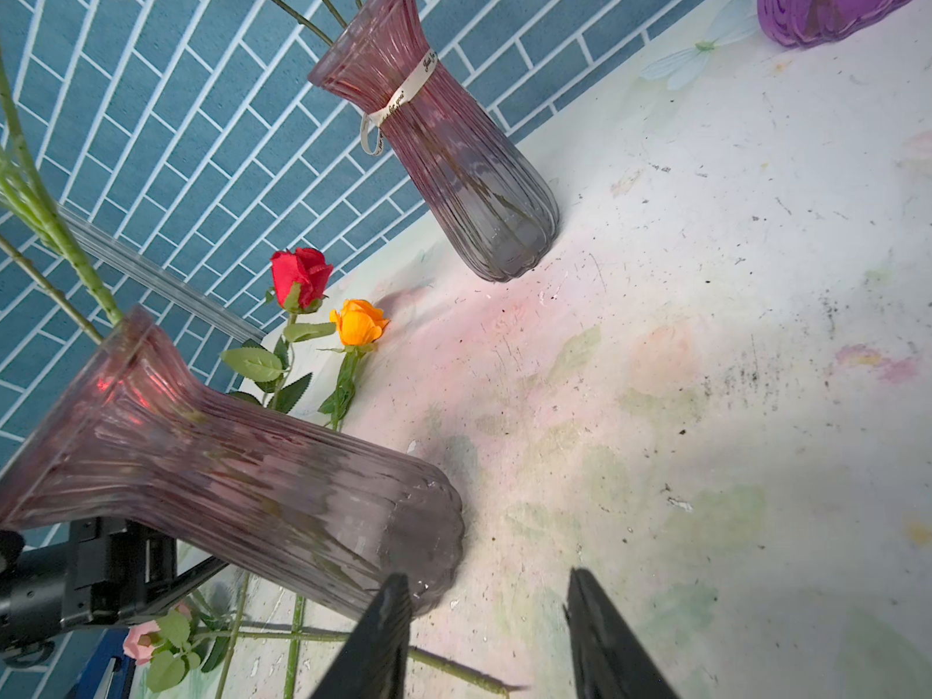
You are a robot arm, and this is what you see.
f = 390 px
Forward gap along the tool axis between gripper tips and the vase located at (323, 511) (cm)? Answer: 9.3 centimeters.
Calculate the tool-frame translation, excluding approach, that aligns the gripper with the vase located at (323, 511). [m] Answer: 0.082 meters left, 0.071 meters down.
